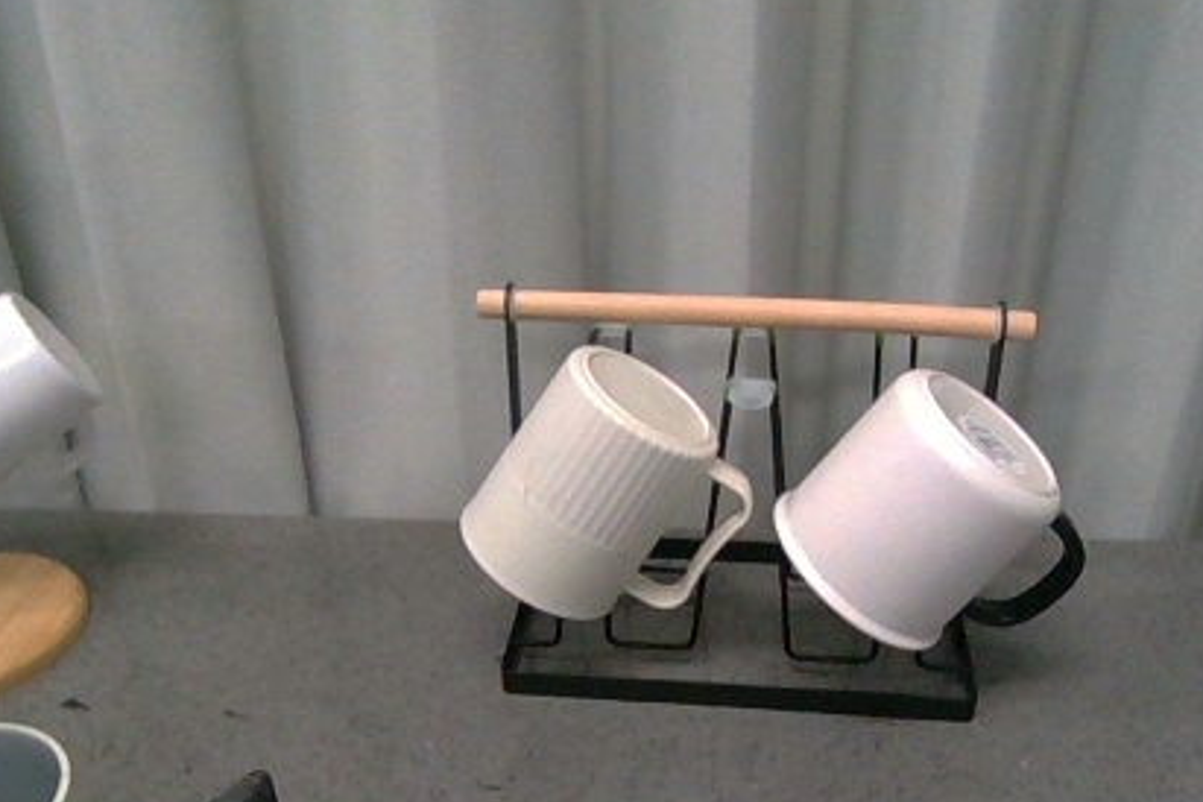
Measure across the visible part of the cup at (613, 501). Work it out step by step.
Actual span ≈ 11.4 cm
Edge pixels: (541, 610), (686, 394)
Span in the image = √((686 − 541)² + (610 − 394)²) = 260 px
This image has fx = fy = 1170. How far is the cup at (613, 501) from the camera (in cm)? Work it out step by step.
Depth = focal length × actual span ÷ span in the image = 1170 × 11.4 ÷ 260 = 51.3 cm
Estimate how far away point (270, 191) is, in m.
0.621
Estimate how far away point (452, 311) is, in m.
0.632
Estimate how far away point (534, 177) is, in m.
0.600
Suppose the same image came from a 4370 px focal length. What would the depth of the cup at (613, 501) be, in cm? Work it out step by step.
Depth = focal length × actual span ÷ span in the image = 4370 × 11.4 ÷ 260 = 191.6 cm
